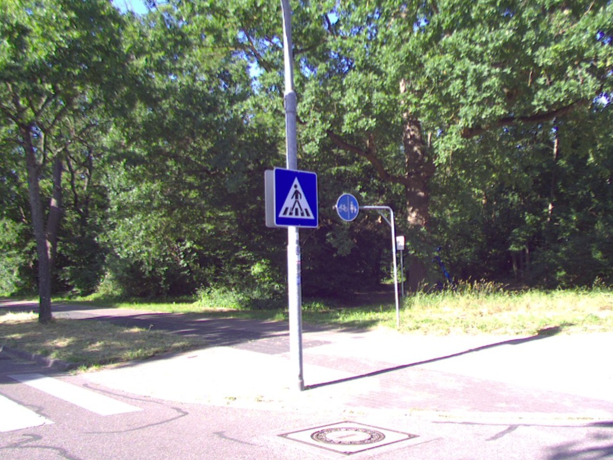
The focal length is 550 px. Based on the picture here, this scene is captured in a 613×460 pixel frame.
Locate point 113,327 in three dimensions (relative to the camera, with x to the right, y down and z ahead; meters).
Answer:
(-5.44, 2.67, 15.72)

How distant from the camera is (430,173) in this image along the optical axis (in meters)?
21.6

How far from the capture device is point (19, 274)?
128 ft

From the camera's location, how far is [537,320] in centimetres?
1294

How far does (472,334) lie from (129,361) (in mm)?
7028

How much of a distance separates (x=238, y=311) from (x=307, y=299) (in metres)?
3.25

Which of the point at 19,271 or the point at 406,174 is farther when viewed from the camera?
the point at 19,271

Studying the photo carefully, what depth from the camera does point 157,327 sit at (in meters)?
15.9

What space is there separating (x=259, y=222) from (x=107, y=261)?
16.3 metres

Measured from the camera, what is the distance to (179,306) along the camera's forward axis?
24.2 metres

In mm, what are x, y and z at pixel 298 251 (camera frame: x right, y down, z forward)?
(-272, 771, 20347)

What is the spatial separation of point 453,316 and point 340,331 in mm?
3962

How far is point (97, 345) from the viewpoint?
38.1 feet

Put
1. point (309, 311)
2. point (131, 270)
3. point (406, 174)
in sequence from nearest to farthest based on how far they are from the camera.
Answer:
point (309, 311) < point (406, 174) < point (131, 270)

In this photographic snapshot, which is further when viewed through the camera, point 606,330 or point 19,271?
point 19,271

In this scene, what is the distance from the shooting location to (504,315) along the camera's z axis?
14.8 meters

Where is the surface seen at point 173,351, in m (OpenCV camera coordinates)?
(-2.64, 2.35, 10.99)

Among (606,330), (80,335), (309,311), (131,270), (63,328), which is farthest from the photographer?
(131,270)

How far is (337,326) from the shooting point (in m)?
14.1

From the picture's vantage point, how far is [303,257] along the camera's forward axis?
73.5 feet

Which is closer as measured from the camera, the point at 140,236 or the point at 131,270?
the point at 140,236

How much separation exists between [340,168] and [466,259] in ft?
75.7

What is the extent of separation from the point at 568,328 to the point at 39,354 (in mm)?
10985
